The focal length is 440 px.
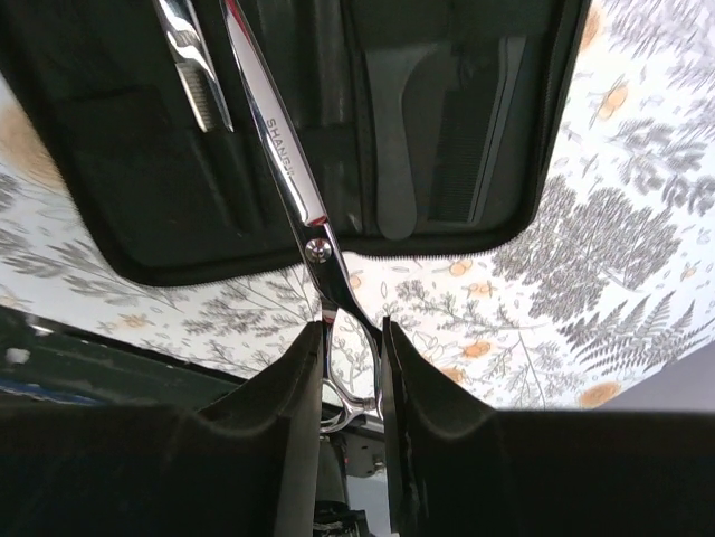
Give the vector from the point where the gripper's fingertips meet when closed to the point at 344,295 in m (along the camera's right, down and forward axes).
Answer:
(-0.003, -0.012, -0.014)

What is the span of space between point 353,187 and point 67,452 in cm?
18.7

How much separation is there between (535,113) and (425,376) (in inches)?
5.55

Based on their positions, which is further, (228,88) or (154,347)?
(154,347)

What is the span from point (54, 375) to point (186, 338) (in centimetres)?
9.3

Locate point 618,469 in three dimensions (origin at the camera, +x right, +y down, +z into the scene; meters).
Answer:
(0.019, 0.014, 0.031)

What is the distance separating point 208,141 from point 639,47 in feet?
0.638

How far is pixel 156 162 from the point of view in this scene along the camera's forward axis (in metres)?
0.184

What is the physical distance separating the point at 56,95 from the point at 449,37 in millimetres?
147

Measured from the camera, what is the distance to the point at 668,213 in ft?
0.879

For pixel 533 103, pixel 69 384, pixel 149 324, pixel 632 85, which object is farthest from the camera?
pixel 69 384

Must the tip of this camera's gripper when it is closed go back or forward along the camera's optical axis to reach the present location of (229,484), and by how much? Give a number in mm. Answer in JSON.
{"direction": "back", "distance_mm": 109}

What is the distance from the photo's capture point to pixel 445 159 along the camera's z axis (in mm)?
200

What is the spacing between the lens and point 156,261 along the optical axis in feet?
0.709

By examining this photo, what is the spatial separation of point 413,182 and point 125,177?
12.7 cm

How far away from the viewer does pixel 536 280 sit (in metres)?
0.291

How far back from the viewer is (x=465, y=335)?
320mm

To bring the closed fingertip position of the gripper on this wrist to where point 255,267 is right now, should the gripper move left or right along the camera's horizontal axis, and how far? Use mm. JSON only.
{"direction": "left", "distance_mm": 52}

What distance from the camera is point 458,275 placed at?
0.906 feet

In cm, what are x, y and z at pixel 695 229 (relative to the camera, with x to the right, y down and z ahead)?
(21.9, -2.8, 28.2)

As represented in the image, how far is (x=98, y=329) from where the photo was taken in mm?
259

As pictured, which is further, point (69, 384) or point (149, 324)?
point (69, 384)

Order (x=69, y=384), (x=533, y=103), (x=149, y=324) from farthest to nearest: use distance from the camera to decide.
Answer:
(x=69, y=384), (x=149, y=324), (x=533, y=103)

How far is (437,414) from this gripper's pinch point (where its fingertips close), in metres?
0.079

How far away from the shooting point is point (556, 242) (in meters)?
0.270

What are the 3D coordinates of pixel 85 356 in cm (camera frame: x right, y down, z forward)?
(-17.3, 5.3, 27.6)

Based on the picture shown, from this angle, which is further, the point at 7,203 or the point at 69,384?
the point at 69,384
